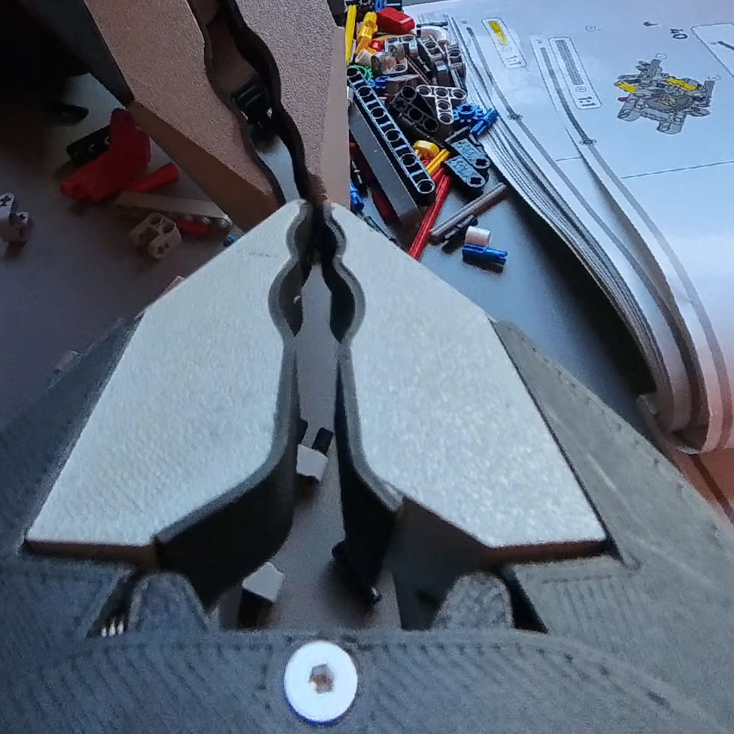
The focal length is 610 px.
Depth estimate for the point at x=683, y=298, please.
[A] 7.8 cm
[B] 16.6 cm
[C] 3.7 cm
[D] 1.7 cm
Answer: B
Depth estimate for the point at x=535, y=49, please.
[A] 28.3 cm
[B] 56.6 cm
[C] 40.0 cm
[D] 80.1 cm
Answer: A
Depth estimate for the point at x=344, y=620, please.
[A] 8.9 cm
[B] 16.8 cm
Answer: B
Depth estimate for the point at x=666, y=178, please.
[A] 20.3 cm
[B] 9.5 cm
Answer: A
